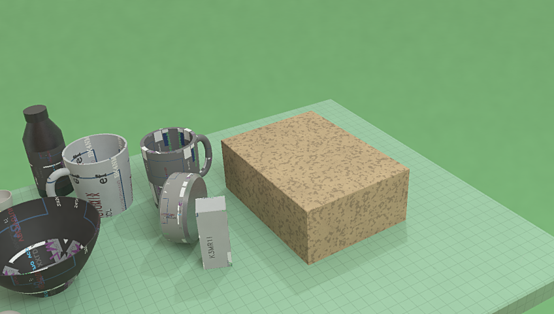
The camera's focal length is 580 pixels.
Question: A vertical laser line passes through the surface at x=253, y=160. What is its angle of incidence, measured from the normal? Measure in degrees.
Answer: 1 deg.

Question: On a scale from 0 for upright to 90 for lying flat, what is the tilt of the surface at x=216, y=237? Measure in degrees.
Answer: 0 deg.

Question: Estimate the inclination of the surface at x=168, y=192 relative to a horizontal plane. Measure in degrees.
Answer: 31 deg.

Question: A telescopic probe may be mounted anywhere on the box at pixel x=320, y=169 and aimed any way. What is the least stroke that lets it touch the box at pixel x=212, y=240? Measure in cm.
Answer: 6 centimetres.

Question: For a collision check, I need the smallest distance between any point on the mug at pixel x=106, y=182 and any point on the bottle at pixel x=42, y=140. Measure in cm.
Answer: 3 centimetres.

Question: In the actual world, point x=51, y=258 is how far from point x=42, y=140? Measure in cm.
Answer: 17 centimetres.

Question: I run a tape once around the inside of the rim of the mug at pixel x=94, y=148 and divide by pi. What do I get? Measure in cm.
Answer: 8 centimetres.

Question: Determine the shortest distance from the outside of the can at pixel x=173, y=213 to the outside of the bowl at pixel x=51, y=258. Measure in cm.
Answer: 6 centimetres.

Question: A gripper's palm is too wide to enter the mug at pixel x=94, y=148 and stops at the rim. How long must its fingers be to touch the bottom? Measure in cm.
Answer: 8 centimetres.

